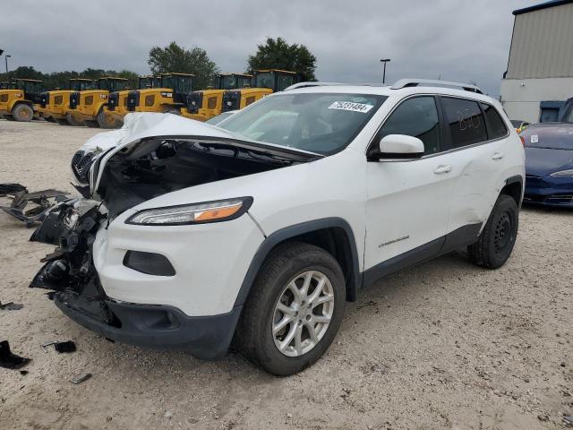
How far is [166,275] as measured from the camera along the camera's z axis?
2.22 metres

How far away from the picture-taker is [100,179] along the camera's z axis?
2.66 metres

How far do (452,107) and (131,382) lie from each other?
323 cm

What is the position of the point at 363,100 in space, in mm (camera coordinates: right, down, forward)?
(563, -839, 3357)

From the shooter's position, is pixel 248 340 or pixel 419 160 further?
pixel 419 160

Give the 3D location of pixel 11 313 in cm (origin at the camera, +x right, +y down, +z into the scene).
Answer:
(-201, 72, 333)

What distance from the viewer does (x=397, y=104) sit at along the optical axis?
3301 mm

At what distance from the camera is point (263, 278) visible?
2436mm

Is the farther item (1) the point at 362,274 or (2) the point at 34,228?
(2) the point at 34,228

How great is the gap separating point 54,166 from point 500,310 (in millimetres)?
9372

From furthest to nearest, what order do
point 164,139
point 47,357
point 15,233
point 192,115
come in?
point 192,115
point 15,233
point 47,357
point 164,139

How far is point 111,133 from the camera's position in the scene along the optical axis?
3980 millimetres

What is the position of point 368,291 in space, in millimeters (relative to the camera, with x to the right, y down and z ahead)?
(717, 670, 3998)

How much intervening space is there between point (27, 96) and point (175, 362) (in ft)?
93.4

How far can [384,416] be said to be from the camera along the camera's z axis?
2.42 m

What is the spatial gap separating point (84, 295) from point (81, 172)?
39.5 inches

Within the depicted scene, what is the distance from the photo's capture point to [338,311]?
2.84m

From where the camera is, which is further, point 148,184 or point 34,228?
point 34,228

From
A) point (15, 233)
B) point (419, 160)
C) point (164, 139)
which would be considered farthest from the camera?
point (15, 233)

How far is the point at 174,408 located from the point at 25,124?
1033 inches

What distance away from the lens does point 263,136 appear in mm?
3424

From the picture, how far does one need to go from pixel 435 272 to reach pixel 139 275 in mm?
3179

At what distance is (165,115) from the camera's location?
2721mm
